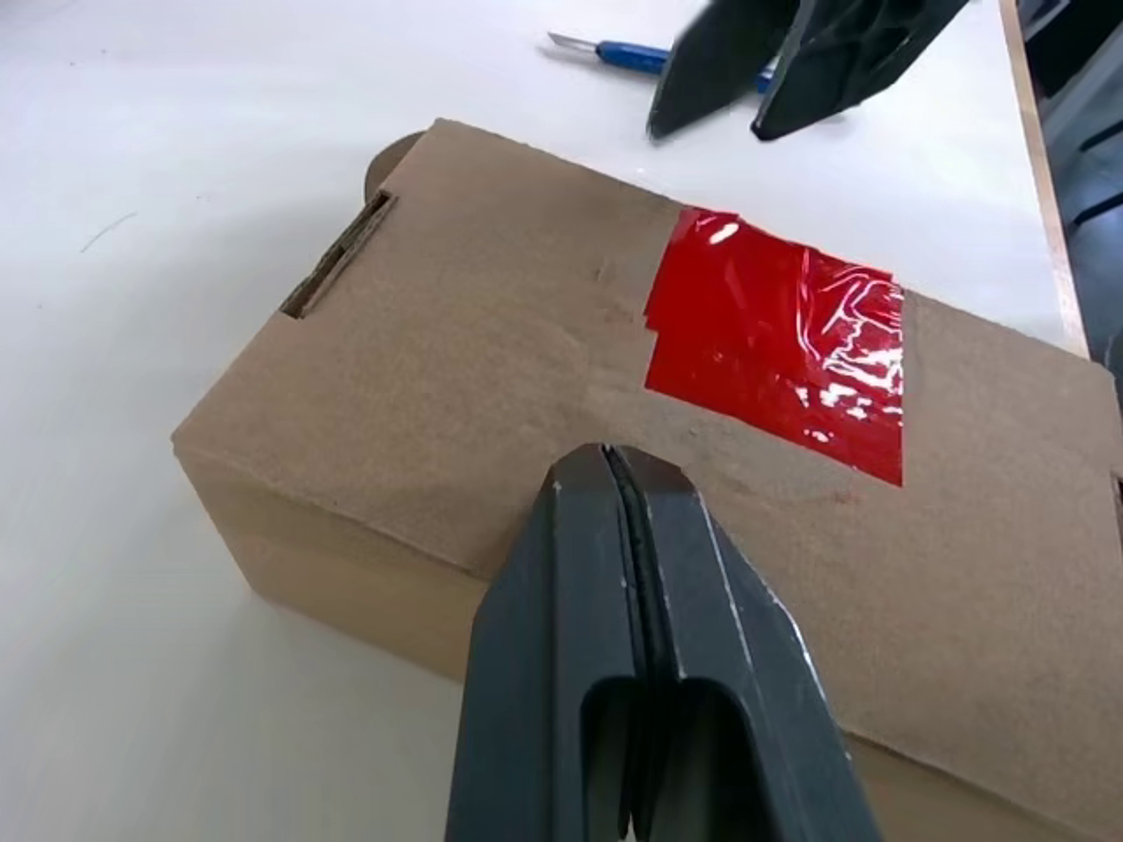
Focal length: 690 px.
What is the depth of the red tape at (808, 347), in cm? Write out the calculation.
Physical size: about 4.8 cm
Edge pixels: (653, 287), (902, 383)
Size in the image = sqrt((902 - 653)^2 + (383 - 287)^2) = 267 px
Depth = focal length * physical size / size in the image = 690 * 4.8 / 267 = 12.4 cm
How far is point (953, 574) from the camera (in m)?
0.10
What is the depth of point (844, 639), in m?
0.09
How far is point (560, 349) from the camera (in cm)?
11.5
